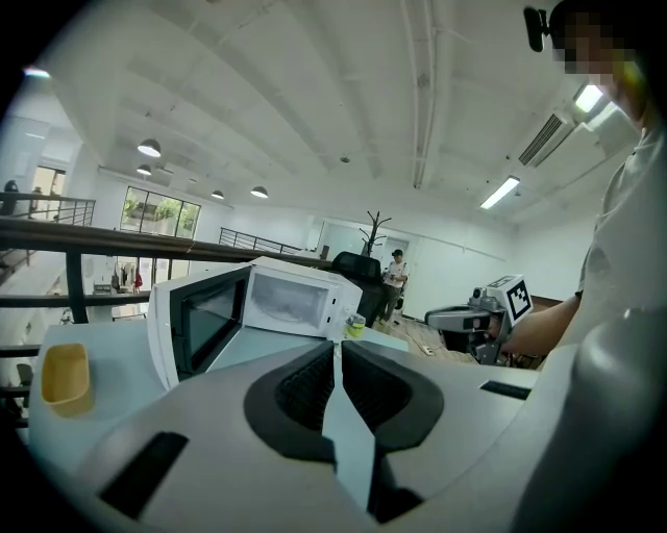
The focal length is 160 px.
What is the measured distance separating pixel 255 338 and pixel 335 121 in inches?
146.66

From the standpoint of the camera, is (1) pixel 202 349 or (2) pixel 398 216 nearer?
(1) pixel 202 349

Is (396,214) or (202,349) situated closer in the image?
(202,349)

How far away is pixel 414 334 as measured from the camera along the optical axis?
287.9 centimetres

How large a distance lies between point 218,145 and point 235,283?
553.4 cm

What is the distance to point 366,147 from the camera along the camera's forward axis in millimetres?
3023

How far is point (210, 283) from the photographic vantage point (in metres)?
0.264

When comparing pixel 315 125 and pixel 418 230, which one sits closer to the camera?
pixel 315 125

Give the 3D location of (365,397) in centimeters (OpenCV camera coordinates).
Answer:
(1.8, 7.8, 7.6)

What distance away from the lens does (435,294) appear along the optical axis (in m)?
3.599

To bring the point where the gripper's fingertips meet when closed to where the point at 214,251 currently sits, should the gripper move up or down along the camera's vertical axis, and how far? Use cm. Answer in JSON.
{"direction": "up", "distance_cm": 11.6}

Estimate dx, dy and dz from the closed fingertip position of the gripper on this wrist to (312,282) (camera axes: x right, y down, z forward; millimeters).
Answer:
(-91, 10, 456)

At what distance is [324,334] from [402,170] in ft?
13.878

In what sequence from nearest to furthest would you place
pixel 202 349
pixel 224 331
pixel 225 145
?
pixel 202 349 → pixel 224 331 → pixel 225 145

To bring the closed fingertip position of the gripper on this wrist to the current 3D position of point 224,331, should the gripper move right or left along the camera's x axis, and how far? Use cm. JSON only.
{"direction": "left", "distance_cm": 32.8}

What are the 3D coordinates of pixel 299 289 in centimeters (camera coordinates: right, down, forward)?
(-15.7, 11.0, 68.6)

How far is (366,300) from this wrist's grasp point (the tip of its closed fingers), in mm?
958

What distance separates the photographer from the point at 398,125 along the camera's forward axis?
2.125 m

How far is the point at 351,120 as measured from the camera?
7.677 ft

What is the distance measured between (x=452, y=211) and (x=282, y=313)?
179.84 inches

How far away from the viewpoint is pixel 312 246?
485.1 cm

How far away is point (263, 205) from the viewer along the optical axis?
201.91 inches

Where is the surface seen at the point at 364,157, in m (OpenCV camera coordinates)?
(0.724, -2.675, 3.429)

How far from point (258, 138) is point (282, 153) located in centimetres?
79.6

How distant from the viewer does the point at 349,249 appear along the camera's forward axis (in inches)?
181.70

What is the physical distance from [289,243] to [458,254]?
4776 mm

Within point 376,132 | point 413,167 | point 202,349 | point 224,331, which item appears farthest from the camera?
point 413,167
